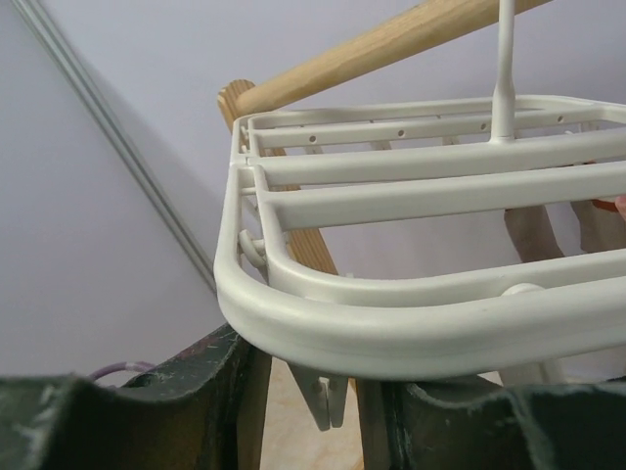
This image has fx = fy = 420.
(1) From the camera's point of view, is point 198,36 or point 567,81 farther away?
Solution: Point 198,36.
(2) Tell me how far into the scene point 551,281 sits, measured from the camera.
Solution: 0.102 metres.
(3) Which of the two, point 549,155 or point 207,170, is further from the camera?
Solution: Point 207,170.
(4) Please give distance of point 424,203 from point 567,81.
Solution: 0.412 metres.
(5) Depth of point 413,368 from the viewer?
Solution: 0.081 metres.
(6) How far does the camera sit from point 424,203?
Solution: 0.151 metres.
